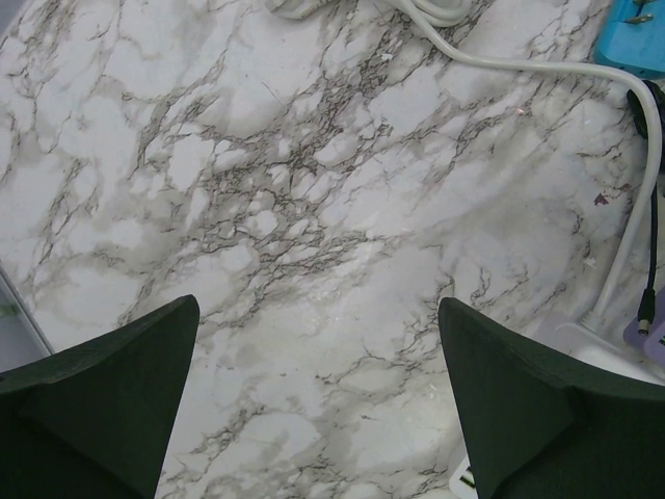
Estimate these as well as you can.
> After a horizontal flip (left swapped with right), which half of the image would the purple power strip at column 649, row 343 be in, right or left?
Left.
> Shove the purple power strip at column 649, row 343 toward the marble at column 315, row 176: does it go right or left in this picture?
Left.
